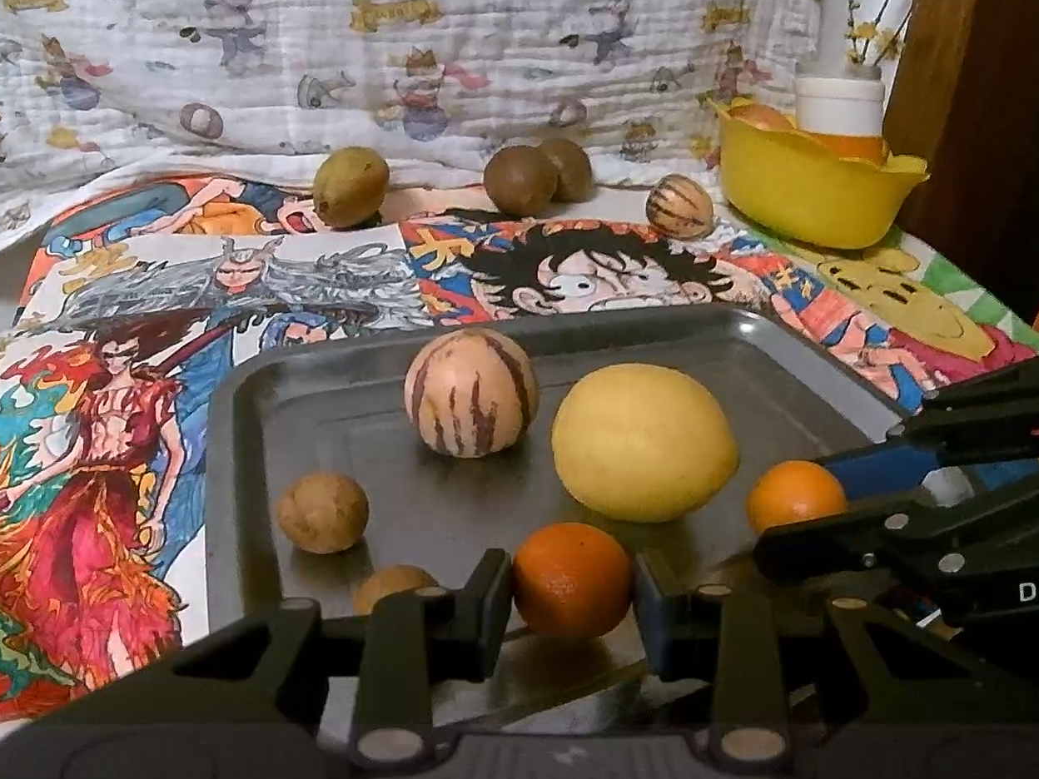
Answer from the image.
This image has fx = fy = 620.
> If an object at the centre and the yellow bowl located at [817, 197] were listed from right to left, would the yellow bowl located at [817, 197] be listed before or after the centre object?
before
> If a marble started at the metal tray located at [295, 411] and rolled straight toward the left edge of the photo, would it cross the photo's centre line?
no
